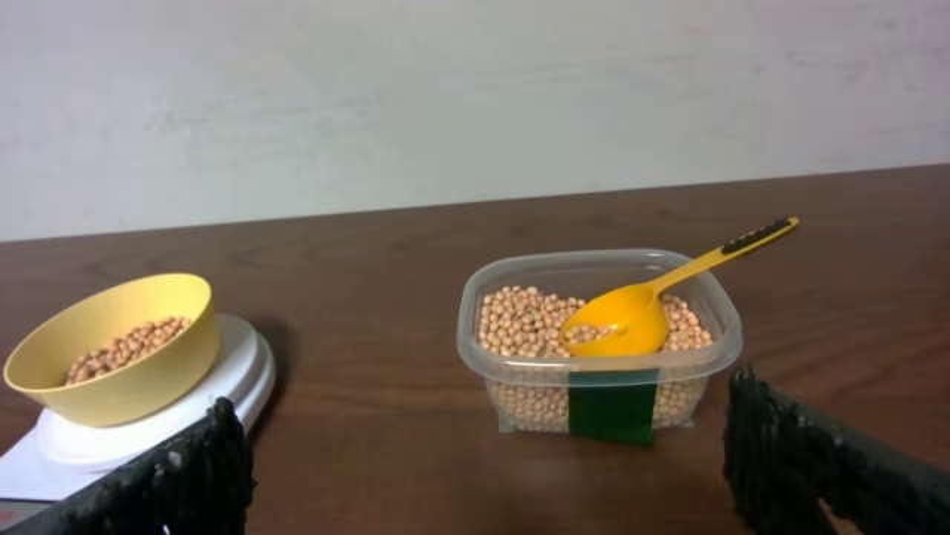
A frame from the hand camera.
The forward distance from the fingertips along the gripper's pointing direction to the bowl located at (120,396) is 14.7 centimetres.
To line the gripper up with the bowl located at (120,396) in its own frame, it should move 20.4 centimetres left and 11.4 centimetres down.
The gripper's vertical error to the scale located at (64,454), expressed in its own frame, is 15.4 centimetres down.
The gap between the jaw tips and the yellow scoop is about 23.0 centimetres.
